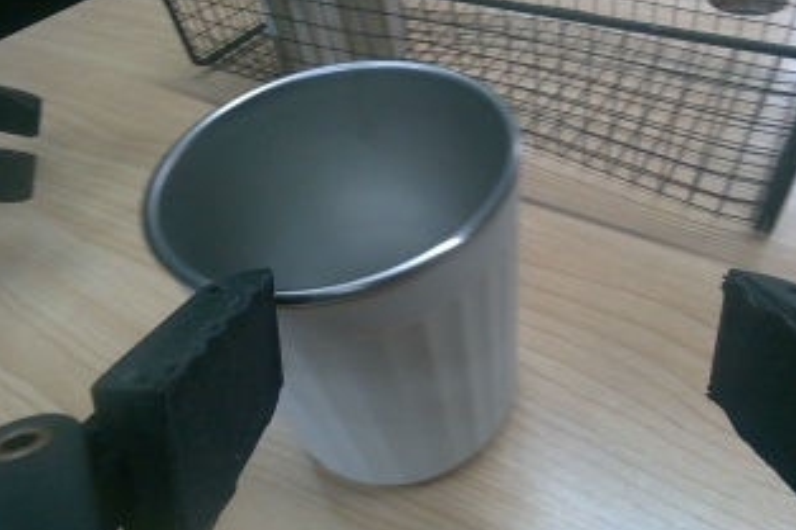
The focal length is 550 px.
### Hey, how wide's the mug at pixel (338, 183)? (Unit: metres)
0.076 metres.

### How long is it, the mug at pixel (338, 183)? (Unit: metres)
0.120 metres.

### What is the true 3D distance from the basket at pixel (667, 67) to the mug at pixel (338, 183)? (Unit: metres)
0.240 metres.

